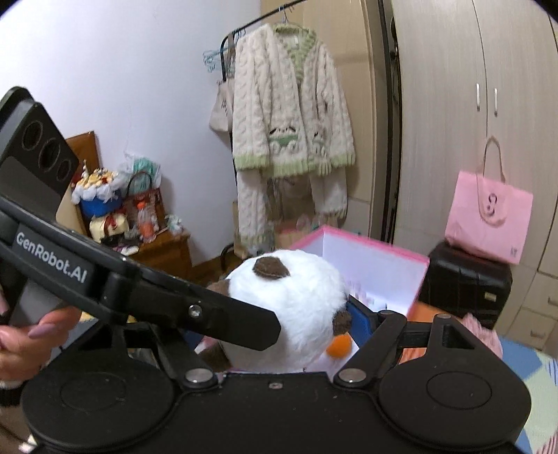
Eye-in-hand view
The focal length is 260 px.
- I'm wondering how far point [488, 259] is from point [223, 154]. In cm, please.
- 148.2 centimeters.
- I'm wondering how far point [403, 277] is from point [326, 401]. In cm, please.
- 40.1 centimeters.
- I'm wondering how far point [248, 289] is from point [118, 188]. In cm, please.
- 117.7 centimeters.
- How far is point [208, 191] from me, looking through this camera, in cm?
- 154.0 centimeters.
- Less than 70 centimeters between the lens and point [223, 154]? Yes or no?
- No.
- the depth at point [488, 259], in cm?
- 70.4 centimeters.
- What's the camera's distance to point [118, 188], in cm?
- 102.9 centimeters.
